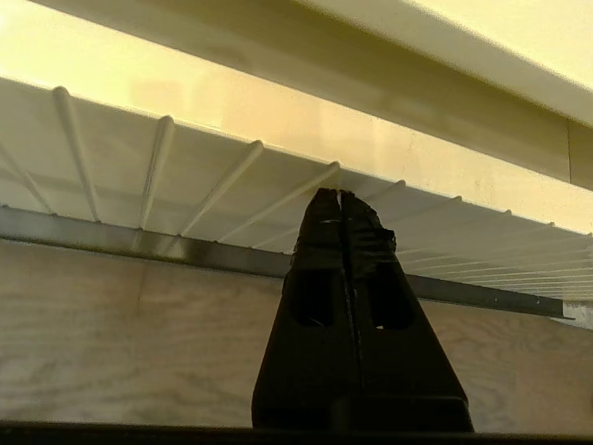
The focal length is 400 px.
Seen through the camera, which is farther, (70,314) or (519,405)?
(519,405)

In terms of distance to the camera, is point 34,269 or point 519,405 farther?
point 519,405

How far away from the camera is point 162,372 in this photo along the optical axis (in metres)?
0.467

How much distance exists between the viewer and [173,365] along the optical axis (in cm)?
47.3

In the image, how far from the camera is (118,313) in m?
0.463

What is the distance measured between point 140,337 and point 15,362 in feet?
0.404

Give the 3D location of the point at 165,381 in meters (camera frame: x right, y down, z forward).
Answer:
(-0.154, 0.186, 0.466)

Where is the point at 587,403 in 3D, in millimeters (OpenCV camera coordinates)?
(546, 339, 729)

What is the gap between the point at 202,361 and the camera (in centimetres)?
48.6

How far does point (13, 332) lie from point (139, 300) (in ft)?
0.416

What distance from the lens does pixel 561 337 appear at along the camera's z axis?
73.7 centimetres

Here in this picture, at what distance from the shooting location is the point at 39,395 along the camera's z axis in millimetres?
418

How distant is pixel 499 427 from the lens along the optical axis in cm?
63.7

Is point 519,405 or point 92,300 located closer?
point 92,300

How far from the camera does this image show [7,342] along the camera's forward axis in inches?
16.40

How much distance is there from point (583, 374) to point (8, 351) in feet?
3.018

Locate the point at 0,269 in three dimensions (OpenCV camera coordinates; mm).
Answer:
(-320, 51, 428)

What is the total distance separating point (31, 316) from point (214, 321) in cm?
19.8

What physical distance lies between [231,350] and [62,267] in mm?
221

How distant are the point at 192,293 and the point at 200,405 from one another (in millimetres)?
133

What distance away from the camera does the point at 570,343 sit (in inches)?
29.32
